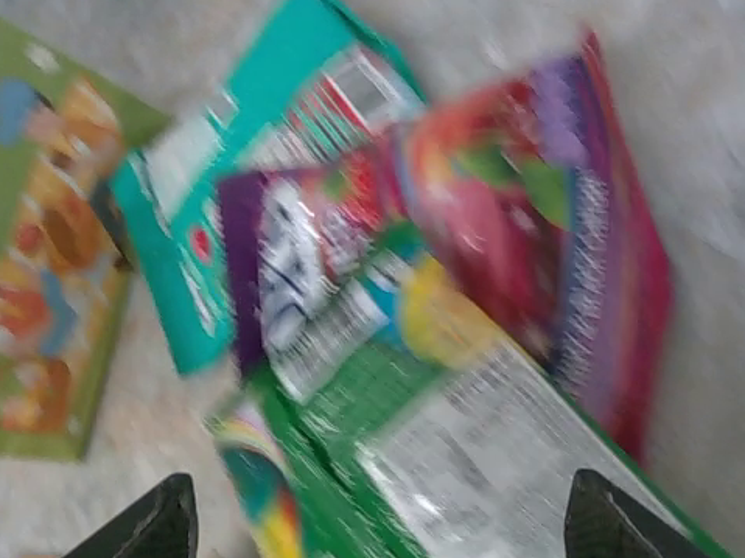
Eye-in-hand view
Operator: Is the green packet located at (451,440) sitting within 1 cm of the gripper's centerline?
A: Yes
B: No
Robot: B
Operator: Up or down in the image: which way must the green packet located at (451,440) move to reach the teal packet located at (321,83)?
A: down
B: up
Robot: B
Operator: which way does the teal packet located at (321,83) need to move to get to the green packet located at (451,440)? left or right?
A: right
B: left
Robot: A
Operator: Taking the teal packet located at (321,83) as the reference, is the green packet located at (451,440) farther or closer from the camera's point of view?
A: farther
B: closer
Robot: B
